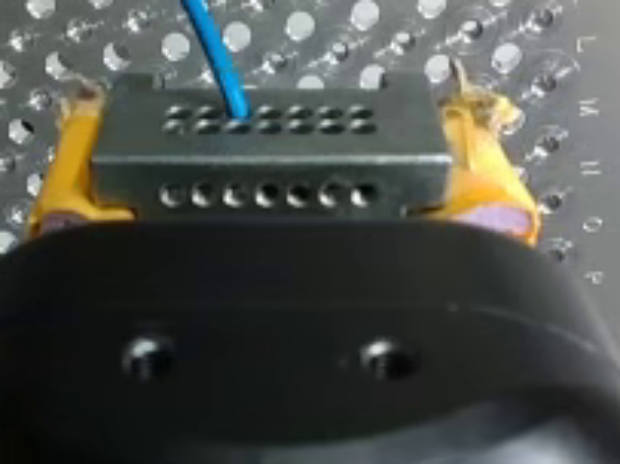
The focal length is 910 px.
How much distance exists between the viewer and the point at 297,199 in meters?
0.124

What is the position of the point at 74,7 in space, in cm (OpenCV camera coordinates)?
(-7.5, -7.1, 28.8)

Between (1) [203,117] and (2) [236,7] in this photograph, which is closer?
(1) [203,117]

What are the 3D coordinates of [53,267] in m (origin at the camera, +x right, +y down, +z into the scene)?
(-0.026, 0.004, 0.091)

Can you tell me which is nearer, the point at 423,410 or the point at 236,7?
the point at 423,410

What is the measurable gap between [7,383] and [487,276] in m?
0.046

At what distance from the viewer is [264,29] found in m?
0.287

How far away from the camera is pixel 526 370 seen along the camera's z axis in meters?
0.079

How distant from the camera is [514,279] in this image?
91 mm

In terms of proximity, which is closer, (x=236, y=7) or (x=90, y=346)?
(x=90, y=346)

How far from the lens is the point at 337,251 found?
93 millimetres

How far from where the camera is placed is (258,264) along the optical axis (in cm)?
9.1

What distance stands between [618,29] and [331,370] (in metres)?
0.232

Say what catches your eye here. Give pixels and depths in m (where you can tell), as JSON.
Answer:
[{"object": "blue cable", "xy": [193, 10]}, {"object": "grey connector", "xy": [270, 138], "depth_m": 0.124}]

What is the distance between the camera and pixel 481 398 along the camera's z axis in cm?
7.6

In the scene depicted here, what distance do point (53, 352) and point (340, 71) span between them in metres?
0.223

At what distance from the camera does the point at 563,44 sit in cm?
28.4
